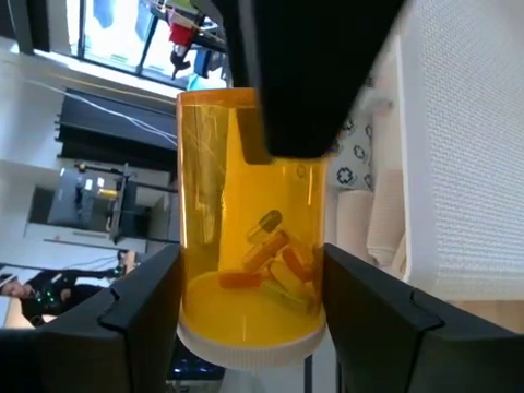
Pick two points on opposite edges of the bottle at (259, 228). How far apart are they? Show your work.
True size: about 3.7 cm
Edge pixels: (181, 228), (322, 228)
Apparent size = 322 - 181 = 141 px
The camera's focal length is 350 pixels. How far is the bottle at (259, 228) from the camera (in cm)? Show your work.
Depth = focal length * true size / apparent size = 350 * 3.7 / 141 = 9.2 cm
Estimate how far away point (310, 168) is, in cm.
8.5
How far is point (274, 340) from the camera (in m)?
0.087
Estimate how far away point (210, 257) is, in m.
0.089
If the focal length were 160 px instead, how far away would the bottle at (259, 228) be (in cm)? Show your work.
Depth = focal length * true size / apparent size = 160 * 3.7 / 141 = 4.2 cm
